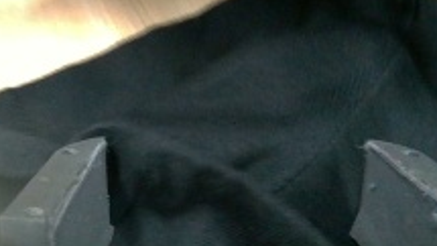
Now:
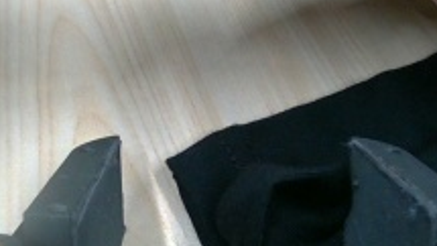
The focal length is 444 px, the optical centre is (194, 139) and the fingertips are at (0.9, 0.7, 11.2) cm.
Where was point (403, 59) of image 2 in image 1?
[182, 14]
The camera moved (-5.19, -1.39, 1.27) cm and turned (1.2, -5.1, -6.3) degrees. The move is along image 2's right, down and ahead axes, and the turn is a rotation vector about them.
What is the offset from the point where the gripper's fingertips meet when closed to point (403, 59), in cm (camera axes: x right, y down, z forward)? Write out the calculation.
In image 1: (182, 14)
Lens distortion: small
Without the rotation = (182, 14) rotated by (-1.2, 5.1, 6.3) degrees = (235, 25)
Disparity in x = 235 − 403 = -168 px
Pixels from centre = 235 − 194 = 41 px
Depth = (focal length × move right − pixels from centre × move ahead) / disparity = (444 × (-5.19) − 41 × 1.27) / (-168) = (-2304.36 − 52.07) / (-168) = -2356.43 / (-168) = 14.0 cm
Right of the camera = (x − centre x) × depth / focal length = (403 − 194) × 14.0 / 444 = 6.6 cm
Down from the camera = (y − centre y) × depth / focal length = (59 − 139) × 14.0 / 444 = -2.5 cm
From the fingertips = (right, down, depth) − fingertips = (6.6, -2.5, 14.0) − (0.9, 0.7, 11.2) = (5.7, -3.2, 2.8) cm
Is that point where the fingertips would close? no
